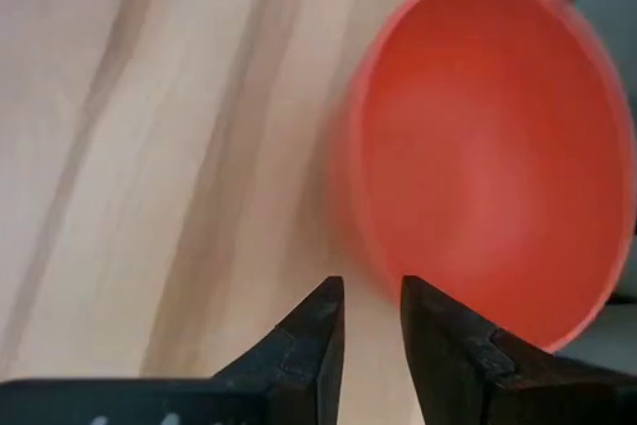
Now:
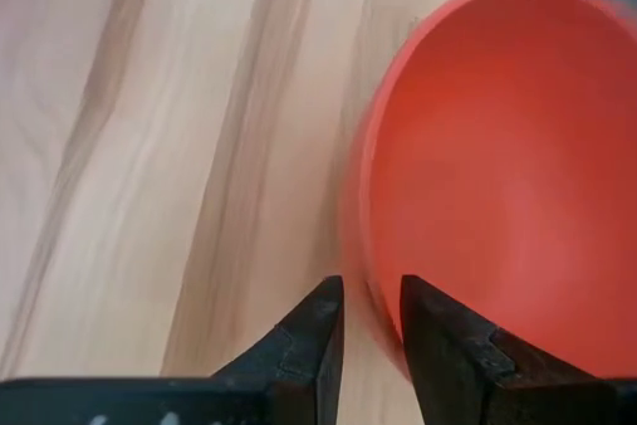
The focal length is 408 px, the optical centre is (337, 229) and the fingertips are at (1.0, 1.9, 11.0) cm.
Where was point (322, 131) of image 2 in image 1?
[311, 96]
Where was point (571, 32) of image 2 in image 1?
[525, 25]
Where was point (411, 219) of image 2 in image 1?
[383, 182]
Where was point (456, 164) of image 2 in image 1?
[425, 135]
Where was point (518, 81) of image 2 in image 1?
[481, 65]
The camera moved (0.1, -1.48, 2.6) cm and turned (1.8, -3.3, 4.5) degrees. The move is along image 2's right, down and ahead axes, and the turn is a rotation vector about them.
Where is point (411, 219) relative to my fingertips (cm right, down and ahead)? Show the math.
Match in image 1: (383, 182)
Lens distortion: small
With the camera's turn undone = (383, 182) rotated by (-1.8, 3.3, -4.5) degrees = (403, 190)
Disparity in y = 190 - 219 = -29 px
Pixels from centre = 190 - 229 = -39 px
Depth = (focal length * move down - pixels from centre * move ahead) / disparity = (408 * (-1.48) - (-39) * 2.6) / (-29) = (-603.84 - (-101.4)) / (-29) = -502.44 / (-29) = 17.3 cm
Right of the camera = (x - centre x) * depth / focal length = (411 - 337) * 17.3 / 408 = 3.1 cm
Down from the camera = (y - centre y) * depth / focal length = (219 - 229) * 17.3 / 408 = -0.4 cm
Offset = (right, down, depth) - fingertips = (3.1, -0.4, 17.3) - (1.0, 1.9, 11.0) = (2.1, -2.3, 6.3) cm
If I closed now, would that point be between the fingertips? no
